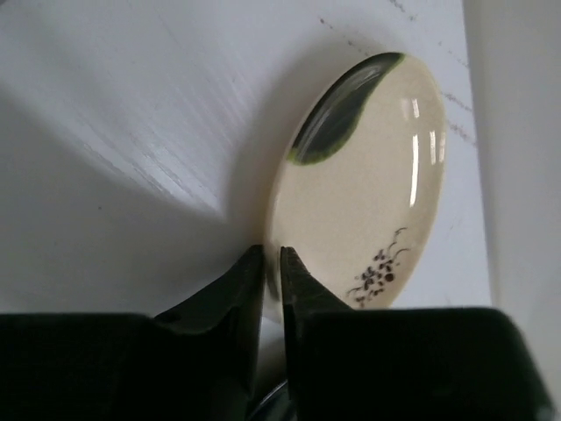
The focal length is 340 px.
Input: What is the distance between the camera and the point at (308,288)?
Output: 9.5 cm
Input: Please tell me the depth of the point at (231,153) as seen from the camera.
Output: 12.5 cm
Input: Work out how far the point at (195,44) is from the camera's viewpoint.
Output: 10.5 cm
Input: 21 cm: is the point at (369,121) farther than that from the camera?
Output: no
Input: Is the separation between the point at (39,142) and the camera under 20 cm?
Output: yes
